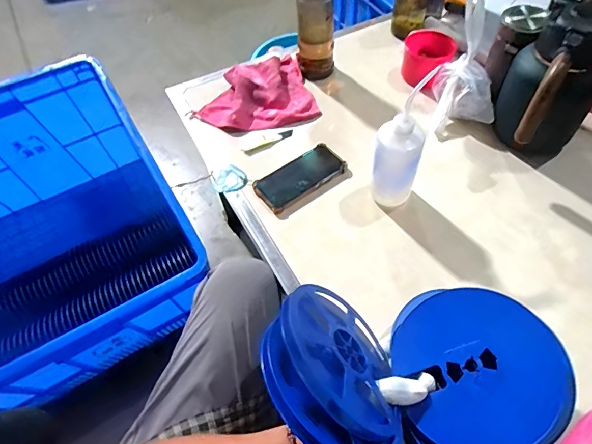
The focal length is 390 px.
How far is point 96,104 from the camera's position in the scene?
1029mm

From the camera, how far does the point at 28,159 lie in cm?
109.0

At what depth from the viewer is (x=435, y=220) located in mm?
646

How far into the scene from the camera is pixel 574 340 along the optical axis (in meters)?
0.514

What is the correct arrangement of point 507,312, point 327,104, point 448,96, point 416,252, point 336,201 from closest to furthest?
point 507,312 → point 416,252 → point 336,201 → point 448,96 → point 327,104

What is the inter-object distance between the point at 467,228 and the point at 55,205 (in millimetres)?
1167

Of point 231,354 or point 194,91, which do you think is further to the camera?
point 194,91

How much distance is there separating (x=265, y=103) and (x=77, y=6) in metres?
1.911

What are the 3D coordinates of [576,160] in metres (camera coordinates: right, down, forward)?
(0.503, -0.111, 0.670)

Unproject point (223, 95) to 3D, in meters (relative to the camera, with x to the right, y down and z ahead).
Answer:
(-0.152, -0.266, 0.845)

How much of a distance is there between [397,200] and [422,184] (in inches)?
2.67

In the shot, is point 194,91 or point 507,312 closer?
point 507,312

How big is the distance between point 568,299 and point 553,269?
0.051 m

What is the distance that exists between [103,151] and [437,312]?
3.495 ft

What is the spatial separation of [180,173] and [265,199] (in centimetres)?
88.6

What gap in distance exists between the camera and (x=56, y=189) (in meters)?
1.202

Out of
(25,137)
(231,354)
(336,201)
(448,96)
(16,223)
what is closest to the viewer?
(231,354)

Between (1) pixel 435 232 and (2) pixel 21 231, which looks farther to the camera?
(2) pixel 21 231

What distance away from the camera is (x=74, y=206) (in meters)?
1.261

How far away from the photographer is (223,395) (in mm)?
523

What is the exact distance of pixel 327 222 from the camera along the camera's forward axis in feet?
2.150

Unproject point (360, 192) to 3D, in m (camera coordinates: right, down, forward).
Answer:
(0.115, -0.052, 0.689)

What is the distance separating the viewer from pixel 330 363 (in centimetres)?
38.3
